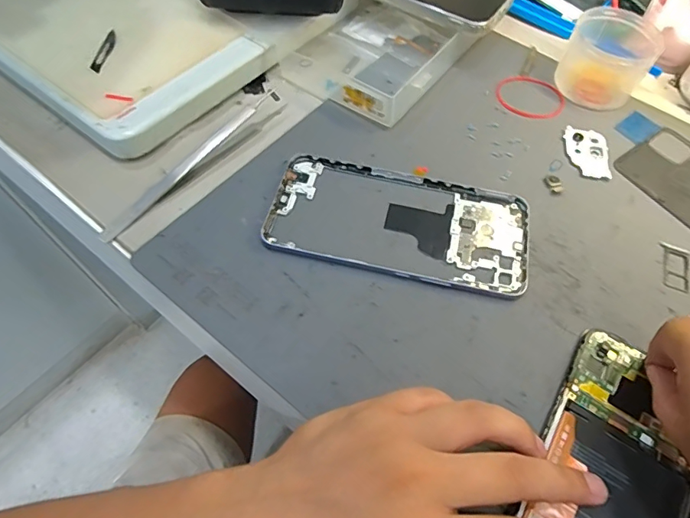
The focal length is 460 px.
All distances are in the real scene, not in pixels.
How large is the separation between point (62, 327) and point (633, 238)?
101.2 cm

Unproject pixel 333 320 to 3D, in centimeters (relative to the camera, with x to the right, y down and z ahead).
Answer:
(-0.6, 3.4, 26.0)

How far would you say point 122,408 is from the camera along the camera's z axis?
1.062 metres

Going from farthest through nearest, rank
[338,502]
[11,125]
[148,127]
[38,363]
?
[38,363] > [11,125] > [148,127] > [338,502]

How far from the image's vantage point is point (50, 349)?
96.6cm

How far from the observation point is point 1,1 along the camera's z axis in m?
0.373

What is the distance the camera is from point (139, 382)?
1082 millimetres

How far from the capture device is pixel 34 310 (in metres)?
0.893

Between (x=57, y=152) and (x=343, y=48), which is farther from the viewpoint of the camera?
(x=343, y=48)

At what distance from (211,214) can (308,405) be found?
13.4 cm

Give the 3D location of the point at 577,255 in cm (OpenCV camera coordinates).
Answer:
(14.8, -0.2, 28.4)

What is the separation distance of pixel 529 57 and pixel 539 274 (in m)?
0.216

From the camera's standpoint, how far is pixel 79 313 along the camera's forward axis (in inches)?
38.10

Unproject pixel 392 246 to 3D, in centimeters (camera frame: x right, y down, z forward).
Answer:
(3.0, -0.8, 28.6)

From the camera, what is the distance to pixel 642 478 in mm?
215

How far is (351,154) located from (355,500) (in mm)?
214

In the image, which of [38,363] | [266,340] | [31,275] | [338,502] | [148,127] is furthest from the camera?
[38,363]

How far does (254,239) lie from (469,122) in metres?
0.181

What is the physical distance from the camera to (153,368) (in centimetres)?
109.8

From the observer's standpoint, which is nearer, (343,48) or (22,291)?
(343,48)

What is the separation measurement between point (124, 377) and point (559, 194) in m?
1.047

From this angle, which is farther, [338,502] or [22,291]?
[22,291]

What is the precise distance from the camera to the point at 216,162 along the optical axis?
0.324 m
